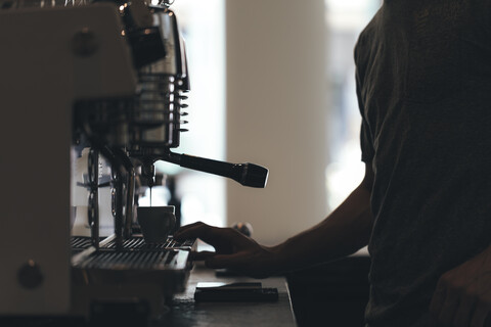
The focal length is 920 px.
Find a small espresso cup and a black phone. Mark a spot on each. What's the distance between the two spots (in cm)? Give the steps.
Small espresso cup: at (155, 223), depth ≈ 152.8 cm
Black phone: at (234, 292), depth ≈ 145.9 cm
Offset across the image ≈ 16.9 cm
Depth offset = 152.8 - 145.9 = 6.9 cm
Straight-line distance = √(offset across the image² + depth offset²) = √(16.9² + 6.9²) = 18.3 cm
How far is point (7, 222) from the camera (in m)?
1.174
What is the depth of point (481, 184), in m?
1.435
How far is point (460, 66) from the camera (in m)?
1.476
